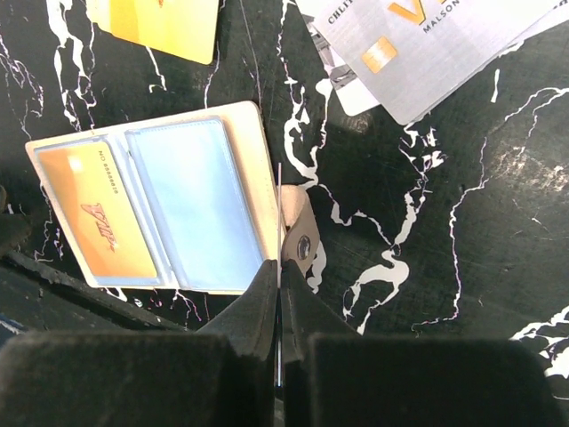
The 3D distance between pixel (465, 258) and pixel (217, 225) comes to 119 millimetres.
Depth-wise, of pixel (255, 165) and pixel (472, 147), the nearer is pixel (472, 147).
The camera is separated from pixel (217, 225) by 198 millimetres.
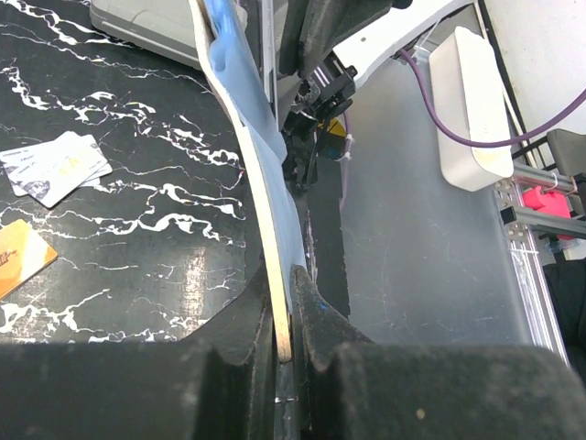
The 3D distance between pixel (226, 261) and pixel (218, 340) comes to 425 millimetres.
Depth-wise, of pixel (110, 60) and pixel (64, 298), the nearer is pixel (64, 298).
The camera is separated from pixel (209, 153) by 541 millimetres.
